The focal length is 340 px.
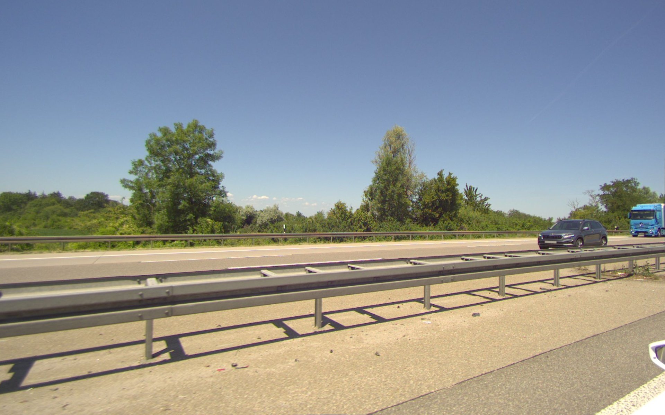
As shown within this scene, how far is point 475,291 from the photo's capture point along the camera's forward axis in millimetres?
6712

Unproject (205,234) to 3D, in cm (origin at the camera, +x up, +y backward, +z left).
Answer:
(-142, -2080, 790)

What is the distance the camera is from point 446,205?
36.4 meters

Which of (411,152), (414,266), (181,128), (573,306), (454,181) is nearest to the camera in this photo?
(414,266)

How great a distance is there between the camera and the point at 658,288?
7.16m

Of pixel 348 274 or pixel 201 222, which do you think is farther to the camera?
pixel 201 222

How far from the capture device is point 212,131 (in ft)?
91.4

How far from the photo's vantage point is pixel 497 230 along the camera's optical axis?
35835mm

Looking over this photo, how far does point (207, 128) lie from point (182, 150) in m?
2.76

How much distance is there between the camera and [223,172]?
28169 millimetres

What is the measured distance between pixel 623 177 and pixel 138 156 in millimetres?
81901

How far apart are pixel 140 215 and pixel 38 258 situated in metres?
16.1

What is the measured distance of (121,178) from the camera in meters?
29.4

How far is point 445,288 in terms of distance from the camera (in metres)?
6.92

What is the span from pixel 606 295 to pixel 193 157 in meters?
29.8

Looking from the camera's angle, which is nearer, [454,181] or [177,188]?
[177,188]

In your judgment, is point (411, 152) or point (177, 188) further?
point (411, 152)

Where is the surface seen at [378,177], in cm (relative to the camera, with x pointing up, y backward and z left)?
(295, -3241, -410)

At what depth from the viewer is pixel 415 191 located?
40399 millimetres

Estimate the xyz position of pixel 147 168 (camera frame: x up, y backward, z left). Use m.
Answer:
(3.60, -31.18, 17.12)

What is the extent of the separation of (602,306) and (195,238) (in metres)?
23.9

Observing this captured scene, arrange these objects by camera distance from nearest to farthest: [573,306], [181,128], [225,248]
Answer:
[573,306] < [225,248] < [181,128]

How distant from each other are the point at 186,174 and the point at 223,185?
351 centimetres
